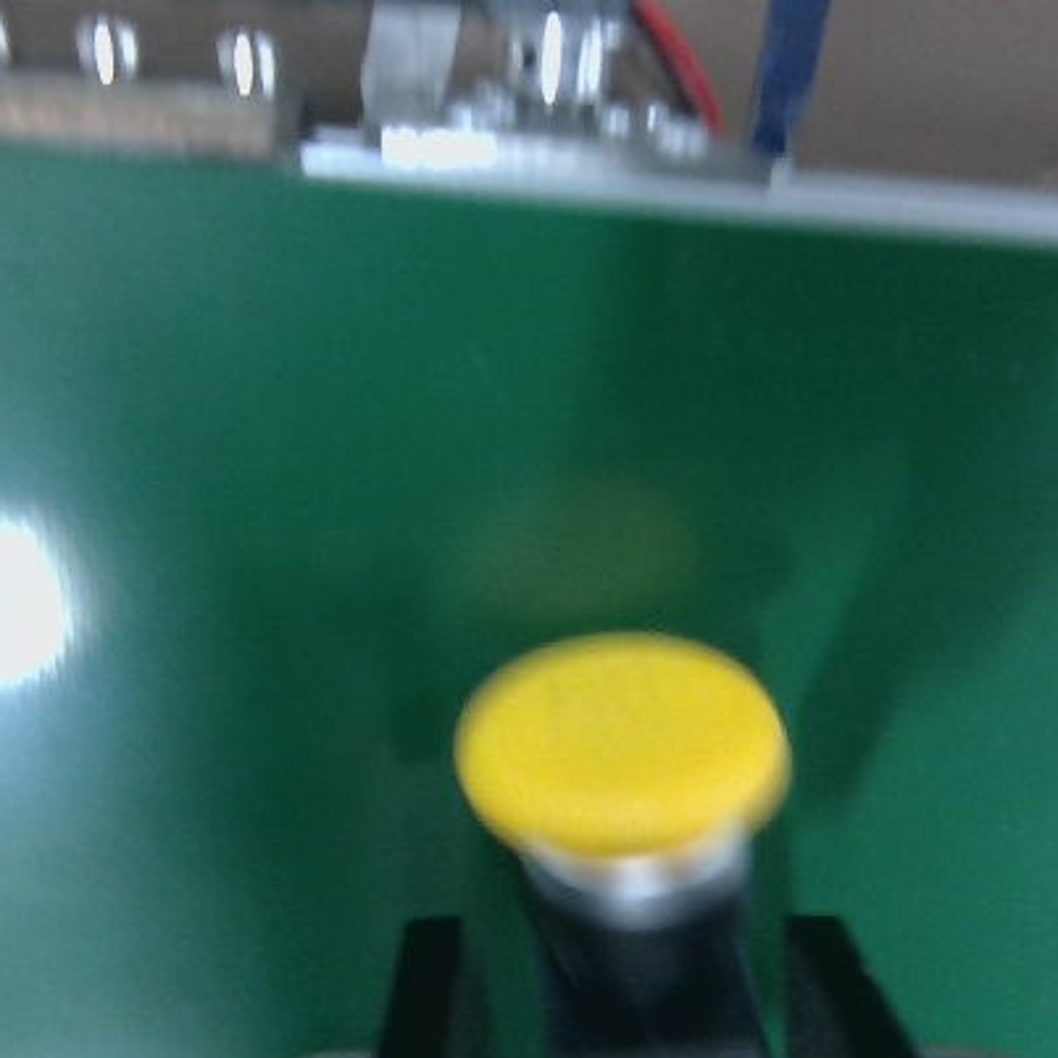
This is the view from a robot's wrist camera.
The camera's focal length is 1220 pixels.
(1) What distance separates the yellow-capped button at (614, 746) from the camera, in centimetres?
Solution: 13.9 centimetres
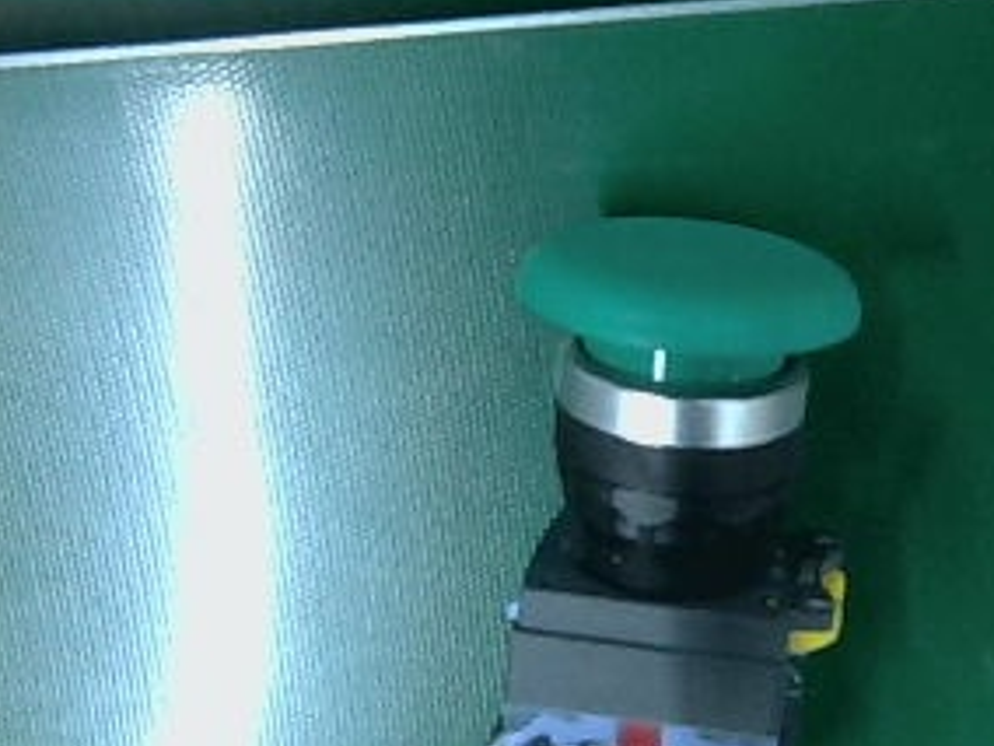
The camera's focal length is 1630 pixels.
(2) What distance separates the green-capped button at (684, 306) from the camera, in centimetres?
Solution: 17.5 centimetres
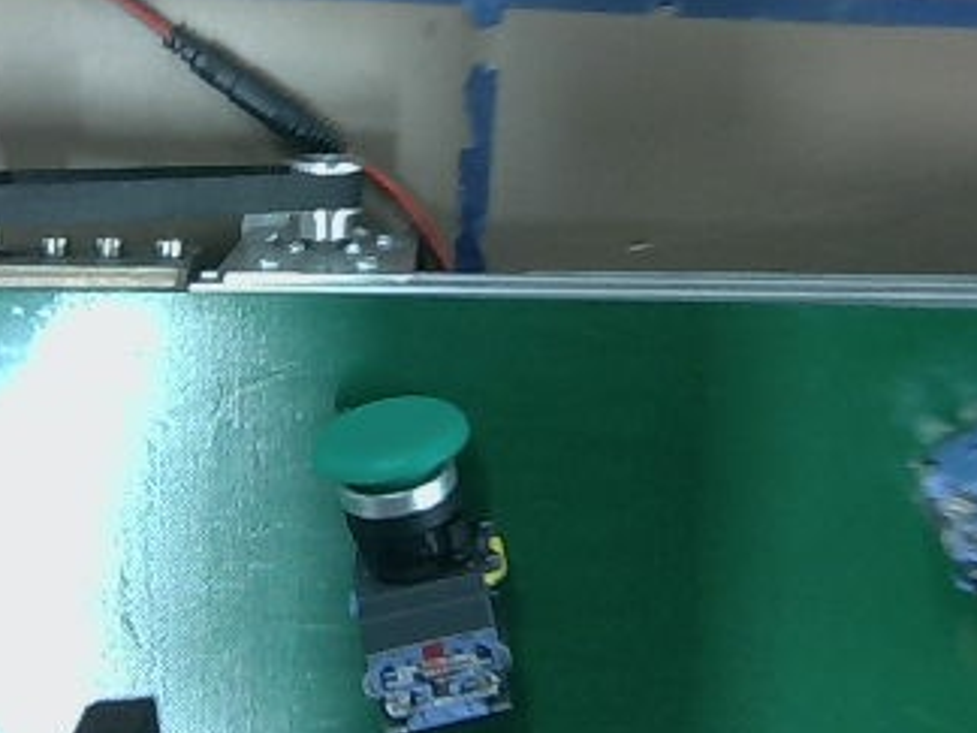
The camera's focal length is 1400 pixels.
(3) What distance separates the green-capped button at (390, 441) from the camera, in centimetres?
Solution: 35.0 centimetres
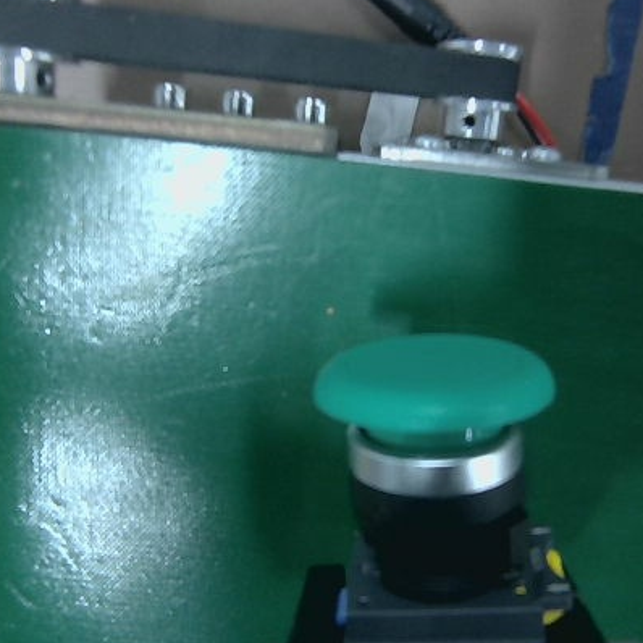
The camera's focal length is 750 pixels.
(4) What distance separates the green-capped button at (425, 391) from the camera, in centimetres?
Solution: 12.7 centimetres
